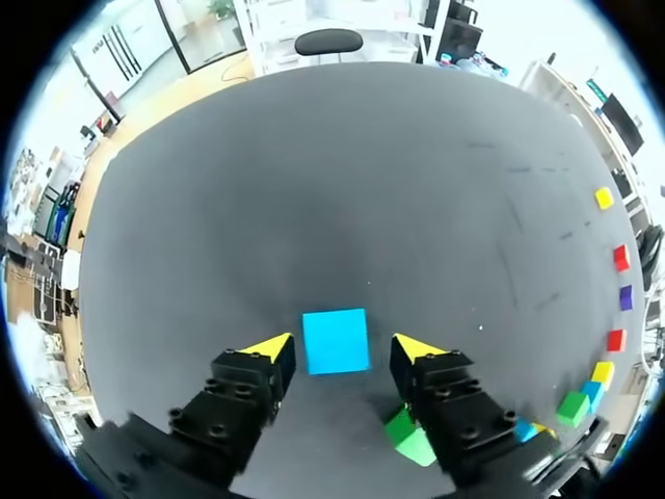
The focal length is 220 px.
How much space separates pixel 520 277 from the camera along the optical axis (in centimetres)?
13.2

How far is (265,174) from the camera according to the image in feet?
0.51

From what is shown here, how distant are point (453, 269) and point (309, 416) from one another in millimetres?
134

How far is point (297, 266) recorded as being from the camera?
0.13 meters

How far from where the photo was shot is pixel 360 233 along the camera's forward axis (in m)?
0.14

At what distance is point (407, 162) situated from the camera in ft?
0.52

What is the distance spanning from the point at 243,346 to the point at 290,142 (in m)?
0.16

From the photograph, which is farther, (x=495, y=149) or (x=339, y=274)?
(x=495, y=149)

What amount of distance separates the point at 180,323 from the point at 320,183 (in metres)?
0.15

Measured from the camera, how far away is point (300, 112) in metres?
0.18

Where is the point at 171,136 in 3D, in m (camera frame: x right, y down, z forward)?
(-0.210, -0.145, 0.178)

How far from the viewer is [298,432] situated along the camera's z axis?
0.338 feet

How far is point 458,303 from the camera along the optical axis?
0.418ft

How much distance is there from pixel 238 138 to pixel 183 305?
6.01 inches

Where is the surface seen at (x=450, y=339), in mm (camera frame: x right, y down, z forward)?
(69, 55, 121)

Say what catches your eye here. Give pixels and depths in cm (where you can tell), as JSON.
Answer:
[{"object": "green cube", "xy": [413, 438]}, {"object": "blue cube", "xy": [335, 339], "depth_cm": 9.5}]

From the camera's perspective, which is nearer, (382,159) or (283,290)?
(283,290)

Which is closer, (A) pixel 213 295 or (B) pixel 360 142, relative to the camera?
(A) pixel 213 295
